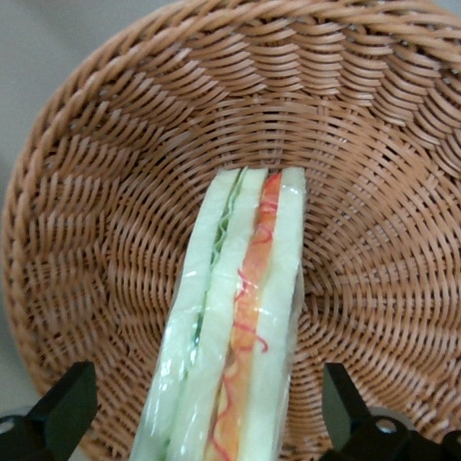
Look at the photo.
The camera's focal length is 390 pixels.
(1) vertical offset, wrist-cam image, gripper line to the sandwich at column 239, row 328
Measure in meters.
Solution: Up by 0.022 m.
(2) Checking alignment with the sandwich at column 239, row 328: does the arm go left or right?
Solution: Right.
